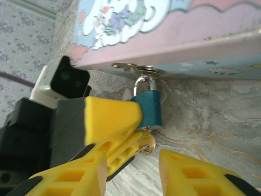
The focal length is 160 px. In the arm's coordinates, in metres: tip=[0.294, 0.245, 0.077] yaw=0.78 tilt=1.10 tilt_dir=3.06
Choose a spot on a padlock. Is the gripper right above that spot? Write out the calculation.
Padlock: pixel (148, 107)
Going straight down, the gripper lands at: (191, 154)
Offset right in the image ≈ 0.005 m, after correcting for the viewing angle (in raw pixels, the point is left of the landing spot)
Offset up in the image ≈ 0.030 m
Image right, in the arm's axes = (cos(yaw), sin(yaw)) = (cos(0.78), sin(0.78)) = (0.711, 0.703)
Image up, in the arm's axes = (-sin(yaw), cos(yaw)) = (-0.703, 0.711)
Move = offset right × image right + offset up × image up = 0.005 × (0.711, 0.703) + 0.030 × (-0.703, 0.711) = (-0.018, 0.025) m
Goal = tip + move = (0.294, 0.245) + (-0.018, 0.025) = (0.276, 0.270) m
Distance to move = √((-0.018)² + 0.025²) = 0.031 m
Lined up (within 0.02 m)? 0.031 ≥ 0.02, so no
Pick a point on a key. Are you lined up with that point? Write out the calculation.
Key: pixel (148, 144)
Going straight down, the gripper lands at: (191, 154)
Offset right in the image ≈ -0.021 m
Offset up in the image ≈ 0.008 m
Image right, in the arm's axes = (cos(yaw), sin(yaw)) = (cos(0.78), sin(0.78)) = (0.711, 0.703)
Image up, in the arm's axes = (-sin(yaw), cos(yaw)) = (-0.703, 0.711)
Move = offset right × image right + offset up × image up = -0.021 × (0.711, 0.703) + 0.008 × (-0.703, 0.711) = (-0.021, -0.009) m
Goal = tip + move = (0.294, 0.245) + (-0.021, -0.009) = (0.273, 0.236) m
Distance to move = √((-0.021)² + (-0.009)²) = 0.023 m
Lined up (within 0.02 m)? 0.023 ≥ 0.02, so no
